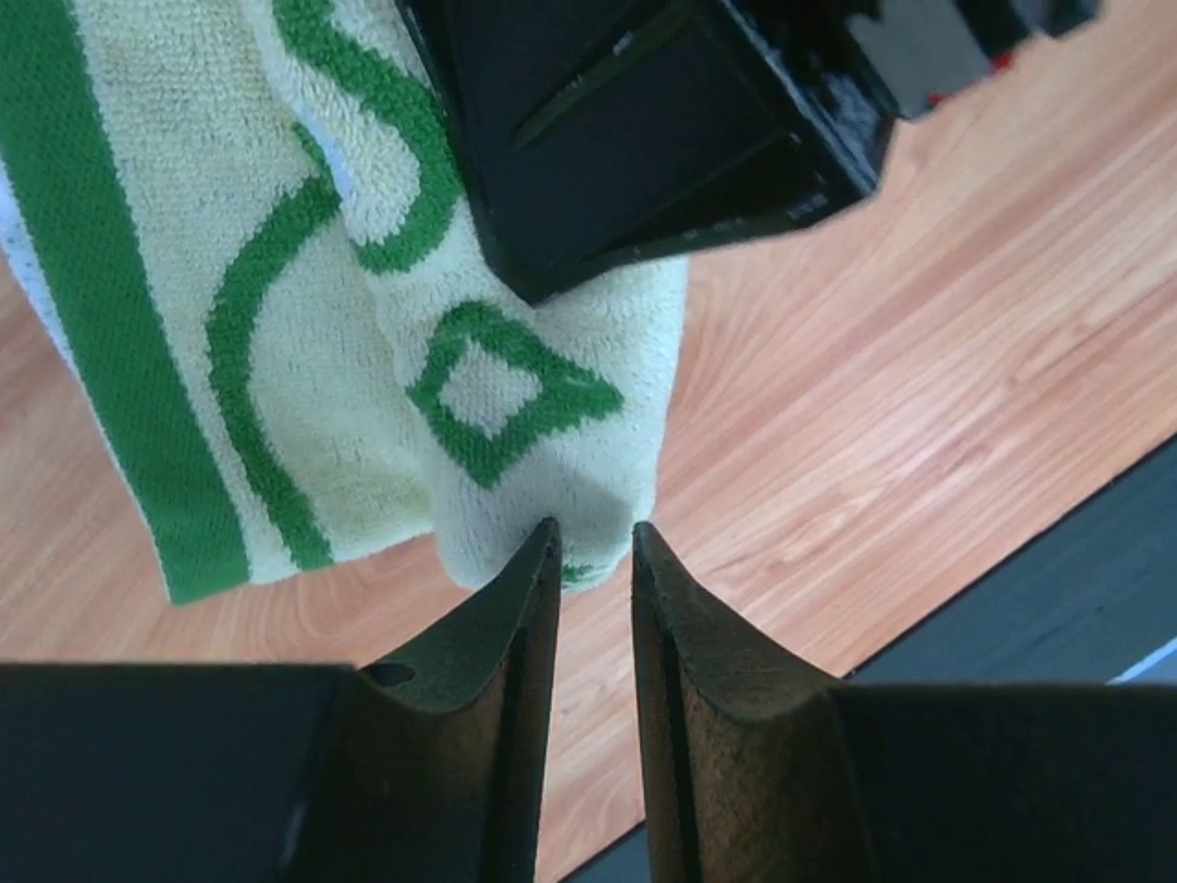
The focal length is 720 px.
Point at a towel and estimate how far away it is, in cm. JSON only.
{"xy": [243, 252], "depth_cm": 13.5}
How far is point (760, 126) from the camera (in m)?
0.07
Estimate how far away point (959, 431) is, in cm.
22.6
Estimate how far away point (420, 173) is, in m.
0.12
